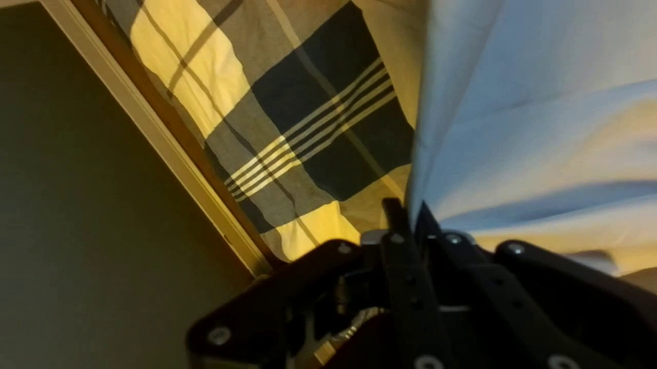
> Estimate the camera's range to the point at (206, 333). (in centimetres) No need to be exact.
I'd say 9 centimetres.
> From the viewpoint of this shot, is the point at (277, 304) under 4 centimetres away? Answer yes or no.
No.
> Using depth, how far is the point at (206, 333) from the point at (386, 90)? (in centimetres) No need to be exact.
They're about 29 centimetres apart.
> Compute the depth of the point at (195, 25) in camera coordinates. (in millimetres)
Somewhere near 414 millimetres.
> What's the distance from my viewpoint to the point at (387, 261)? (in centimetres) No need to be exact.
Roughly 11 centimetres from the viewpoint.
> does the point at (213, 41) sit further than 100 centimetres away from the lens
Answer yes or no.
No.
